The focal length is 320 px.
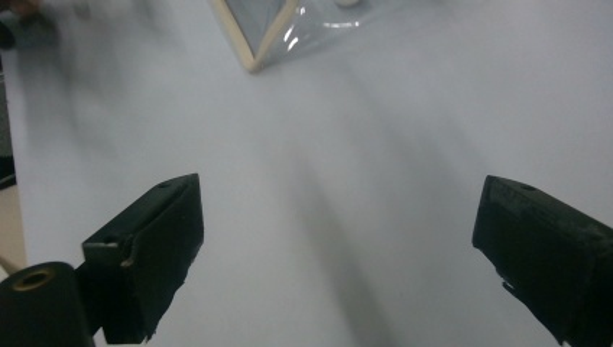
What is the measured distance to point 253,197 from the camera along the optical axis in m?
0.213

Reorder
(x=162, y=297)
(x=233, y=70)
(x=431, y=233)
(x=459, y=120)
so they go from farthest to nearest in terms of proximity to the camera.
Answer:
(x=233, y=70), (x=459, y=120), (x=431, y=233), (x=162, y=297)

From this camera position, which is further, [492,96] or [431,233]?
[492,96]

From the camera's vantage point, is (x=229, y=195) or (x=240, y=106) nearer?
(x=229, y=195)

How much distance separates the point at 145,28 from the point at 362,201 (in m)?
0.237

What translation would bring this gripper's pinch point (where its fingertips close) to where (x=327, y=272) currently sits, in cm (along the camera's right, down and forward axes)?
(0.4, 5.5, 8.1)

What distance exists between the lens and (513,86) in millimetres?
229

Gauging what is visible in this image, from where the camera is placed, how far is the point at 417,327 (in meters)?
0.180

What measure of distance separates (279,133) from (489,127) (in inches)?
5.82

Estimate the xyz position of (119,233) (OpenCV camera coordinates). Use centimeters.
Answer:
(-3.7, 1.2, 6.1)

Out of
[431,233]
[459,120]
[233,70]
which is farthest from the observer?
[233,70]

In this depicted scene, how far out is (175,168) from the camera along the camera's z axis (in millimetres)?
225

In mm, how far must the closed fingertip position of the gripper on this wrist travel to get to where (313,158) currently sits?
109

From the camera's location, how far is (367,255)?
19.6cm

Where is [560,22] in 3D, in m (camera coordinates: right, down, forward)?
(0.199, -0.118, 0.244)

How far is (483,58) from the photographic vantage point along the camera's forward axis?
0.238 m

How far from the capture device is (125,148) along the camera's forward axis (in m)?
0.233

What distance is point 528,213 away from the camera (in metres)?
0.072

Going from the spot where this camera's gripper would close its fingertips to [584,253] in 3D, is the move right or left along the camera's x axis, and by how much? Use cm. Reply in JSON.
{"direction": "right", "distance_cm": 4.4}

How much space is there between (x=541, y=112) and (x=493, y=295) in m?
0.134

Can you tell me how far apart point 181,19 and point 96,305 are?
27.2 centimetres

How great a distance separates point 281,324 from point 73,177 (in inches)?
7.25

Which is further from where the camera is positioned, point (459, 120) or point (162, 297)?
point (459, 120)

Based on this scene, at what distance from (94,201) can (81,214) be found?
12mm

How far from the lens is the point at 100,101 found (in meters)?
0.249

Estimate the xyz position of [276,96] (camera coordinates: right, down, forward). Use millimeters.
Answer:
(-22, -58, 239)

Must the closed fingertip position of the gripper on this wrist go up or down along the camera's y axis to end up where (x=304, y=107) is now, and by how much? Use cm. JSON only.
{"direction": "up", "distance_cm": 5.5}
